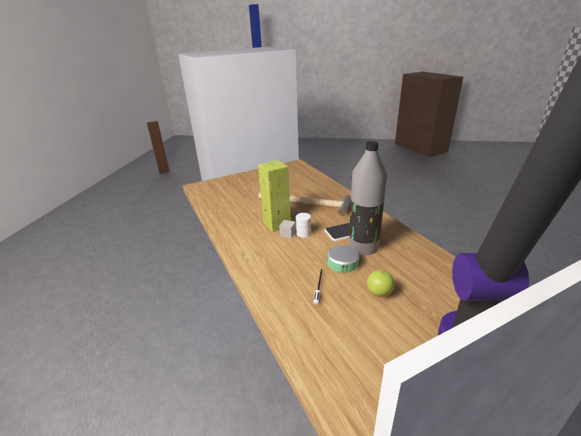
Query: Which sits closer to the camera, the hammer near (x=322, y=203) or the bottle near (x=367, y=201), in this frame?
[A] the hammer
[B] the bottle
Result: B
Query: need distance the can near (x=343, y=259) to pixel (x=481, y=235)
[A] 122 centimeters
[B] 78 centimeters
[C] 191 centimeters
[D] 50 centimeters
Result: C
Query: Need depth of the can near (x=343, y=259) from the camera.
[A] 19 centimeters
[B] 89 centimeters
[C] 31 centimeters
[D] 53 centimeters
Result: B
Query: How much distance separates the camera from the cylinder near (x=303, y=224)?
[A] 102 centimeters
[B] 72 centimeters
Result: A
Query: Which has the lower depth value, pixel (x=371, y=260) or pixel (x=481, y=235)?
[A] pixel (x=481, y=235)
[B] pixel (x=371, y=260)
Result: B
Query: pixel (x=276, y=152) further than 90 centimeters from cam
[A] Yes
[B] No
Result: A
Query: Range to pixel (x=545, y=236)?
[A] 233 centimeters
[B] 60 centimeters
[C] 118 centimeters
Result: A
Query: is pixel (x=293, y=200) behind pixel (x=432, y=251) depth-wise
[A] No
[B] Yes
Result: B
